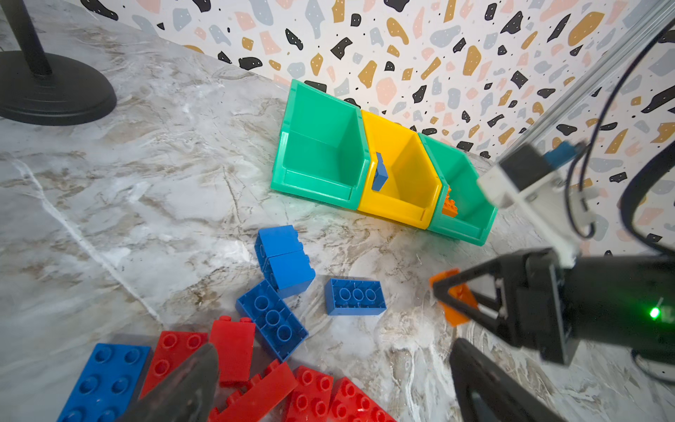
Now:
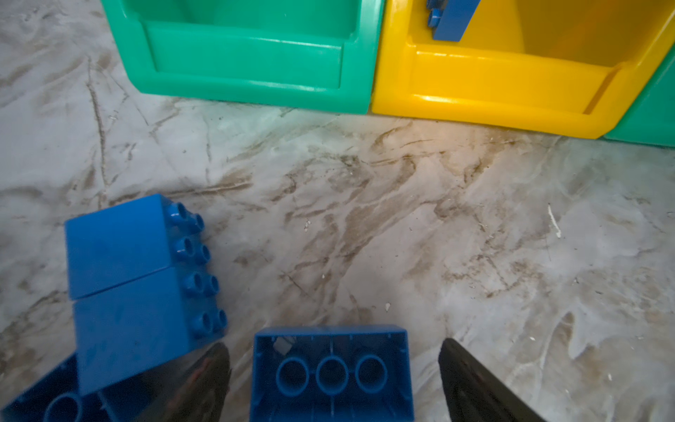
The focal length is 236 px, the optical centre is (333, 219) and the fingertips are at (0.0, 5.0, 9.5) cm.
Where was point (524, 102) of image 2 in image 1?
[403, 214]
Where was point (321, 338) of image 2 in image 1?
[352, 282]
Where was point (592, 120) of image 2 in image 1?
[422, 222]
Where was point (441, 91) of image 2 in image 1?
[379, 207]
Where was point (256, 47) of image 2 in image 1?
[322, 182]
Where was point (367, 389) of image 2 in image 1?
[370, 300]
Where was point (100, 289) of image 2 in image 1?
[279, 254]
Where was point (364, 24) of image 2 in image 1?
[359, 183]
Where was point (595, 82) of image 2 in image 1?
[421, 211]
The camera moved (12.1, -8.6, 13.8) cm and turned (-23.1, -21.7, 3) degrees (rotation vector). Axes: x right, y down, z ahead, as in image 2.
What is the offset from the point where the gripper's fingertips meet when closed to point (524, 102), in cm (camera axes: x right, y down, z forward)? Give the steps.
Same point in image 1: (403, 214)
Lens distortion: small, but non-square pixels can throw off triangulation
Depth by eye ≈ 11.3 cm
Right of the camera ≈ 9.1 cm
Down from the camera ≈ -5.3 cm
From the fingertips = (right, down, depth) − fingertips = (9.1, -5.3, 11.3) − (0.0, 5.0, 9.5) = (9.1, -10.3, 1.8) cm
Between the fingers? no
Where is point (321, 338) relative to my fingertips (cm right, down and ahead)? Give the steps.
Same point in image 1: (352, 282)
Lens distortion: small
With the camera's turn undone = (352, 282) rotated by (23.1, 21.7, -3) degrees = (450, 182)
Shift in y = 182 − 338 = -156 px
Pixels from centre = 182 − 219 = -37 px
Depth = (focal length × move down − pixels from centre × move ahead) / shift = (236 × (-8.6) − (-37) × 13.8) / (-156) = (-2029.6 − (-510.6)) / (-156) = -1519 / (-156) = 9.7 cm
Right of the camera ≈ -0.5 cm
Down from the camera ≈ 4.6 cm
From the fingertips = (right, down, depth) − fingertips = (-0.5, 4.6, 9.7) − (0.0, 5.0, 9.5) = (-0.5, -0.4, 0.2) cm
Between the fingers? yes
